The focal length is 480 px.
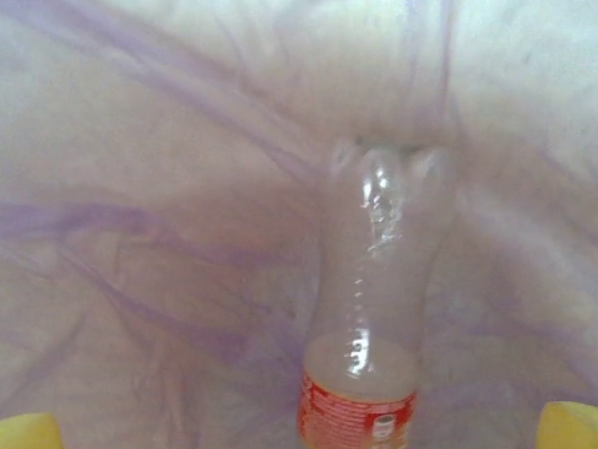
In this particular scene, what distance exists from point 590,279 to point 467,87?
92 mm

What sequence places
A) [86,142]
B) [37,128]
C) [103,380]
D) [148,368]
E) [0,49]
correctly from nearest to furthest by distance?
[0,49], [37,128], [86,142], [103,380], [148,368]

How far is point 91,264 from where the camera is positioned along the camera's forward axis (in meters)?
0.21

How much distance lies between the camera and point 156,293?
24.6 cm

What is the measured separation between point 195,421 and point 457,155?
0.640 ft

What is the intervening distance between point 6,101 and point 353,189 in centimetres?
13.9

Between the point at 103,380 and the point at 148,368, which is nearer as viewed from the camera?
the point at 103,380

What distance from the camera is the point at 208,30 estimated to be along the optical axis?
0.17 metres

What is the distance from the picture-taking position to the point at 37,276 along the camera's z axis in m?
0.18

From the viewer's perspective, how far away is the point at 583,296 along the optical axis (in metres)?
0.20

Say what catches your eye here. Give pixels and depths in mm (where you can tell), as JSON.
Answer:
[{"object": "pinkish bag", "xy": [77, 257], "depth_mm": 198}, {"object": "clear bottle", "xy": [376, 318]}]

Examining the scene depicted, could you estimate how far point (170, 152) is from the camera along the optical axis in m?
0.19

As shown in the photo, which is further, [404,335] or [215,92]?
[404,335]

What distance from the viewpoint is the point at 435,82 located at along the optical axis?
19.7 cm

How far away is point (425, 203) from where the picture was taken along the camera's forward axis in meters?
0.22

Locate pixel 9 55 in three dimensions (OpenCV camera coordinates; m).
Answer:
(-0.078, -0.045, 0.127)

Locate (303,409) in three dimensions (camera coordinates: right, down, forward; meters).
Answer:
(0.002, 0.098, 0.250)

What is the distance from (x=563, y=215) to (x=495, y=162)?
35mm
